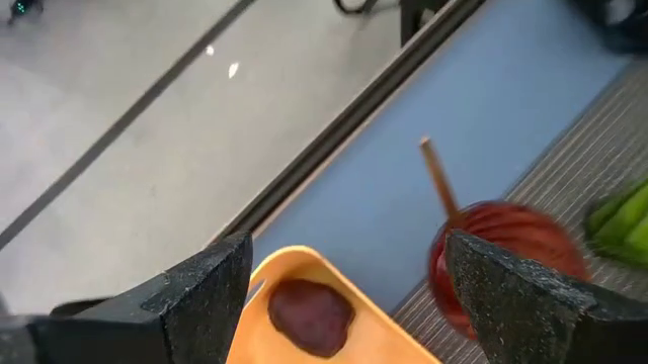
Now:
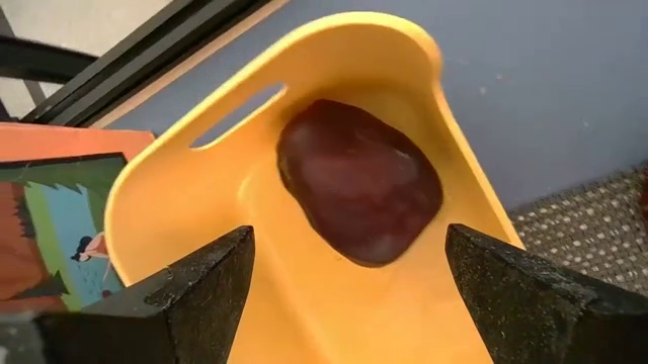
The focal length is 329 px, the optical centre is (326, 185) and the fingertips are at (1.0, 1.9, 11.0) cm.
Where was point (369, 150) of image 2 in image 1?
[309, 296]
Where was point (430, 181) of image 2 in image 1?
[339, 299]
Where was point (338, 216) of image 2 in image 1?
[303, 333]
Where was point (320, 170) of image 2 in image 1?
[290, 313]
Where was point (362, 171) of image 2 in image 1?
[309, 306]
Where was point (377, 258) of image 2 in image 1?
[330, 350]
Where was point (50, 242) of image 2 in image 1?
out of view
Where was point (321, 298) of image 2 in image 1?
out of view
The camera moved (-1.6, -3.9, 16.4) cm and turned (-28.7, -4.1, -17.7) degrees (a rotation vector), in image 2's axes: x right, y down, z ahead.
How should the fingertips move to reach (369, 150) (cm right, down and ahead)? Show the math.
In image 1: (309, 296)
Lens distortion: small
Corrected for the turn = (309, 296) rotated by (28.7, 4.1, 17.7) degrees = (326, 123)
Parallax in x = 326 − 369 = -43 px
Pixels from centre = 326 − 326 = 0 px
Depth = (focal length × move right − pixels from centre × move ahead) ÷ parallax = (329 × (-1.6) − 0 × 16.4) ÷ (-43) = (-526.4 − 0) ÷ (-43) = -526.4 ÷ (-43) = 12.2 cm
Right of the camera = (x − centre x) × depth ÷ focal length = (369 − 326) × 12.2 ÷ 329 = 1.6 cm
Down from the camera = (y − centre y) × depth ÷ focal length = (150 − 185) × 12.2 ÷ 329 = -1.3 cm
From the fingertips = (right, down, depth) − fingertips = (1.6, -1.3, 12.2) − (1.0, 1.9, 11.0) = (0.6, -3.2, 1.2) cm
If I closed now, would that point be between the fingertips? no
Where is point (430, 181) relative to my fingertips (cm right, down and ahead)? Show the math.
In image 1: (339, 299)
Lens distortion: small
Corrected for the turn = (339, 299) rotated by (28.7, 4.1, 17.7) degrees = (353, 134)
Parallax in x = 353 − 430 = -77 px
Pixels from centre = 353 − 326 = 27 px
Depth = (focal length × move right − pixels from centre × move ahead) ÷ parallax = (329 × (-1.6) − 27 × 16.4) ÷ (-77) = (-526.4 − 442.8) ÷ (-77) = -969.2 ÷ (-77) = 12.6 cm
Right of the camera = (x − centre x) × depth ÷ focal length = (430 − 326) × 12.6 ÷ 329 = 4.0 cm
Down from the camera = (y − centre y) × depth ÷ focal length = (181 − 185) × 12.6 ÷ 329 = -0.2 cm
From the fingertips = (right, down, depth) − fingertips = (4.0, -0.2, 12.6) − (1.0, 1.9, 11.0) = (3.0, -2.1, 1.6) cm
If I closed now, would that point be between the fingertips? no
